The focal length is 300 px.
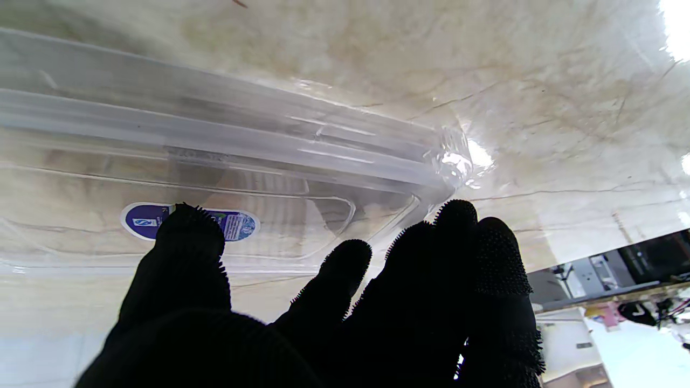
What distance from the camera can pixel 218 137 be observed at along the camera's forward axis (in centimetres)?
10.1

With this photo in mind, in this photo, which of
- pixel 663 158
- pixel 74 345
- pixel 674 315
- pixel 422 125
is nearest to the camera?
pixel 422 125

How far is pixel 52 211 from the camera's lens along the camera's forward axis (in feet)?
0.43

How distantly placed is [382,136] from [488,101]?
37 mm

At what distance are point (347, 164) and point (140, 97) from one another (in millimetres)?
73

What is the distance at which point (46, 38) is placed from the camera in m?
0.06

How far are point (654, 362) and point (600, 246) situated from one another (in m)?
2.20

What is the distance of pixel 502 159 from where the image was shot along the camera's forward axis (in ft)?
0.43

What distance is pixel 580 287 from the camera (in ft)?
5.54

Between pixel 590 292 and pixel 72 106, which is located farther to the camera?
pixel 590 292

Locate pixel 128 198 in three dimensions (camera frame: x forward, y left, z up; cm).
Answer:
(13.1, 9.4, 0.2)

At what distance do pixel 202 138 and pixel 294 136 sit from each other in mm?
31

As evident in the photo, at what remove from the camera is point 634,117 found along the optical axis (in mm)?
115

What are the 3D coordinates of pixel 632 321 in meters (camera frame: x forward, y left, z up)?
(1.690, -1.727, -0.686)

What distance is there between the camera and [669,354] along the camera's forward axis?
1586 mm

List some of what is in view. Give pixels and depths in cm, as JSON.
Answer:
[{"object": "lid", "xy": [226, 162], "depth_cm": 11.4}]

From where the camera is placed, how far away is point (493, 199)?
0.549 ft

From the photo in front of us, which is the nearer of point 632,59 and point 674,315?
point 632,59
